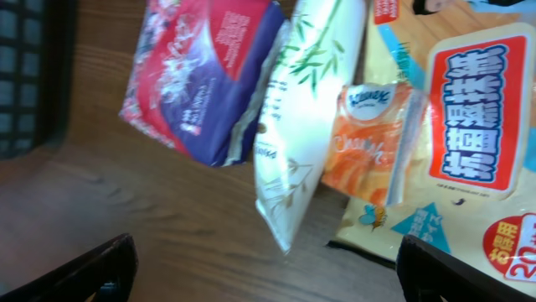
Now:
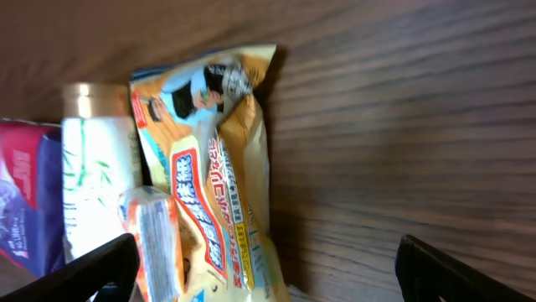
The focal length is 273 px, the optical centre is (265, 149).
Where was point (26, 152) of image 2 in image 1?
[246, 15]
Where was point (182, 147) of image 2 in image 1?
[480, 39]
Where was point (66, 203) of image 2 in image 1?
[277, 81]
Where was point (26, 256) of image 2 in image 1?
[196, 132]
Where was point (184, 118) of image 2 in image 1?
[506, 4]
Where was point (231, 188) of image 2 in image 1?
out of view
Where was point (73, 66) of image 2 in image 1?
out of view
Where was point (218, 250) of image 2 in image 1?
[482, 160]
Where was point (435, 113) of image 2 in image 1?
out of view
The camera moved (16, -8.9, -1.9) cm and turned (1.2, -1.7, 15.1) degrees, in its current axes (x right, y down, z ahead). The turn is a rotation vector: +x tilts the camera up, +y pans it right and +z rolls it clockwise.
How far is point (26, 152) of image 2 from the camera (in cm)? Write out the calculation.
Match in image 1: (246, 15)
Lens distortion: small
Without the rotation = (246, 15) rotated by (-1.2, 1.7, -15.1) degrees = (221, 31)
Shift in x = 221 - 26 = 195 px
Pixels from centre = 221 - 265 = -44 px
Depth = (focal length * move right - pixels from centre * move ahead) / shift = (273 * 16 - (-44) * (-1.9)) / 195 = (4368 - 83.6) / 195 = 4284.4 / 195 = 22.0 cm
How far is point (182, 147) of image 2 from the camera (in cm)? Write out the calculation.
Match in image 1: (480, 39)
Lens distortion: small
Without the rotation = (480, 39) rotated by (-1.2, 1.7, -15.1) degrees = (455, -11)
Shift in x = 455 - 182 = 273 px
Pixels from centre = 455 - 265 = 190 px
Depth = (focal length * move right - pixels from centre * move ahead) / shift = (273 * 16 - 190 * (-1.9)) / 273 = (4368 - (-361)) / 273 = 4729 / 273 = 17.3 cm
